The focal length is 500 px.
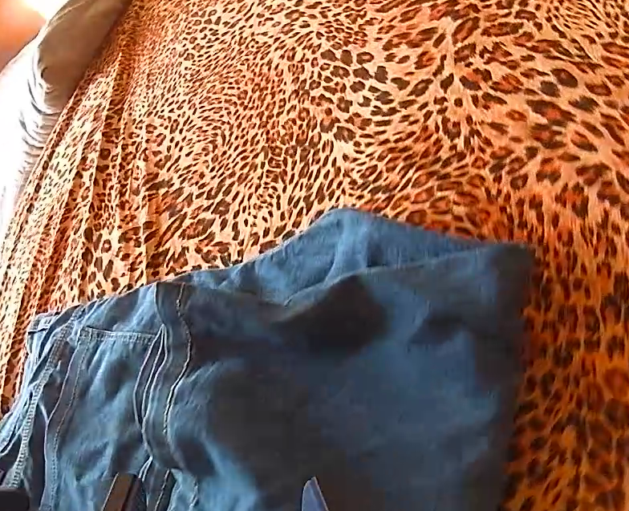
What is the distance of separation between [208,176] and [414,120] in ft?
0.559

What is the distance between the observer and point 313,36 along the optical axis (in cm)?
40.9

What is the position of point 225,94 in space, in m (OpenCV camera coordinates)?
(-0.075, -0.151, 0.437)

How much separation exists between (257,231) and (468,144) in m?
0.146

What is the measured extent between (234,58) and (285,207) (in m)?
0.224

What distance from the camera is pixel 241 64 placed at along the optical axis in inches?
17.71

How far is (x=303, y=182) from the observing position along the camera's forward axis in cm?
32.6

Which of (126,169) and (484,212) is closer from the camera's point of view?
(484,212)

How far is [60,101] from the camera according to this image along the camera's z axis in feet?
2.254

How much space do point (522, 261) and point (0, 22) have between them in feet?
8.230

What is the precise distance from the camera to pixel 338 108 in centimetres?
34.4

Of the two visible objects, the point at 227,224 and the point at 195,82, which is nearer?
the point at 227,224

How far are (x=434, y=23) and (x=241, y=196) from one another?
196 millimetres

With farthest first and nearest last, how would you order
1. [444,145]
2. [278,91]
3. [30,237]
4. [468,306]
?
1. [30,237]
2. [278,91]
3. [444,145]
4. [468,306]

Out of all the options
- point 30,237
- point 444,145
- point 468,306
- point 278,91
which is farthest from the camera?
point 30,237

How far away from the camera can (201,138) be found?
0.421 meters

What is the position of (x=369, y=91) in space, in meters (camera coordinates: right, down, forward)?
(0.042, -0.115, 0.335)

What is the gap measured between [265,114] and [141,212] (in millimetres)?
137

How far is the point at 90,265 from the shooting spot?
1.355 feet

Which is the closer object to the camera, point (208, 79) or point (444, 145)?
point (444, 145)

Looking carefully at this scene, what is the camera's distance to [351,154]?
314 mm

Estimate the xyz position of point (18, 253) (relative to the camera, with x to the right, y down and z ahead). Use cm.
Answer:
(-36.0, -1.5, 53.2)

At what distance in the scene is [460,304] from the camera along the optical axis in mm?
193
